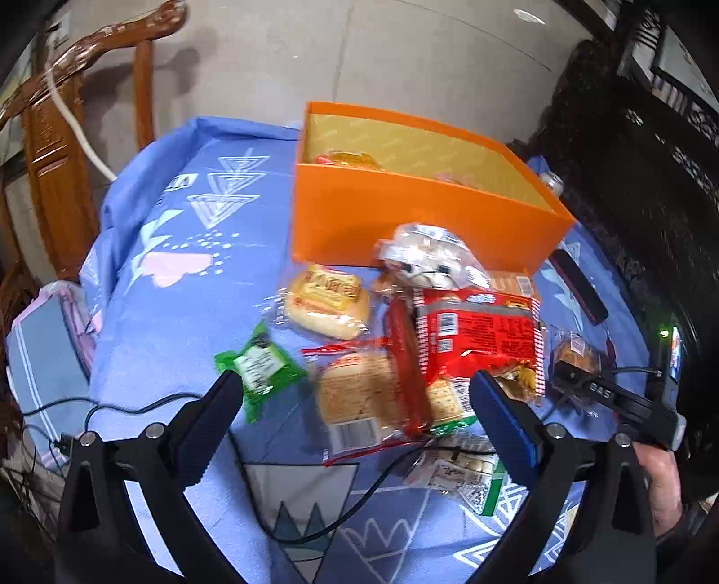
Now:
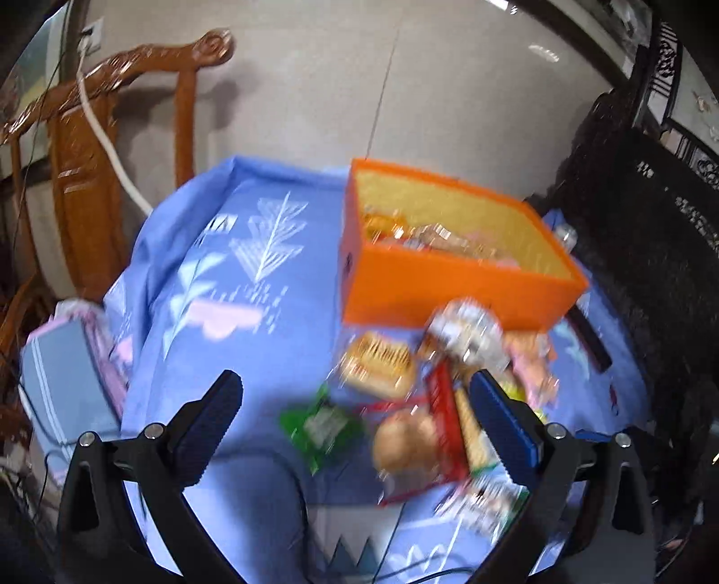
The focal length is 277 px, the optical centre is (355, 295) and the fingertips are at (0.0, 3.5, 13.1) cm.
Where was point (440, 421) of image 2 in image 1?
[397, 366]
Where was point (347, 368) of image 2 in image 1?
[286, 303]
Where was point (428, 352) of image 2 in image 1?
[385, 287]
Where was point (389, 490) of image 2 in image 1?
[335, 447]
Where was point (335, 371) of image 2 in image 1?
[274, 306]
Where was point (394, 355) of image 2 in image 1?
[339, 288]
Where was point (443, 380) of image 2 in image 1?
[400, 317]
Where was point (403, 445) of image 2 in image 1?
[353, 394]
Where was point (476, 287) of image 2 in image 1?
[444, 216]
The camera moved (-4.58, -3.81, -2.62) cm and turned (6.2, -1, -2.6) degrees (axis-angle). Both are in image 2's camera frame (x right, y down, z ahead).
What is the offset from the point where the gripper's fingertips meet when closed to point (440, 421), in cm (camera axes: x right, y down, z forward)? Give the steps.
Match in image 1: (397, 366)
Lens distortion: too large to triangulate
Depth by eye ~ 23.3 cm
Right of the camera ~ 8.0 cm
Down from the camera ~ 11.9 cm
Offset = (right, down, depth) - fingertips = (8.0, 11.9, 23.3) - (0.0, 3.5, 13.1) = (8.0, 8.4, 10.2) cm
Would the fingertips close on that exact spot? no
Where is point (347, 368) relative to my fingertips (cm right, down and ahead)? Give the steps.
Match in image 1: (286, 303)
Lens distortion: small
Corrected for the turn = (286, 303) rotated by (-6.2, 1, 2.6) degrees = (290, 330)
Disparity in x = 290 - 347 = -57 px
Pixels from centre = 290 - 355 = -65 px
Depth = (focal length * move right - pixels from centre * move ahead) / disparity = (277 * (-4.58) - (-65) * (-2.62)) / (-57) = (-1268.66 - 170.3) / (-57) = -1438.96 / (-57) = 25.2 cm
Right of the camera = (x - centre x) * depth / focal length = (347 - 355) * 25.2 / 277 = -0.7 cm
Down from the camera = (y - centre y) * depth / focal length = (368 - 295) * 25.2 / 277 = 6.6 cm
Offset = (right, down, depth) - fingertips = (-0.7, 6.6, 25.2) - (0.0, 3.5, 13.1) = (-0.7, 3.1, 12.1) cm
Would the fingertips close on that exact spot? no
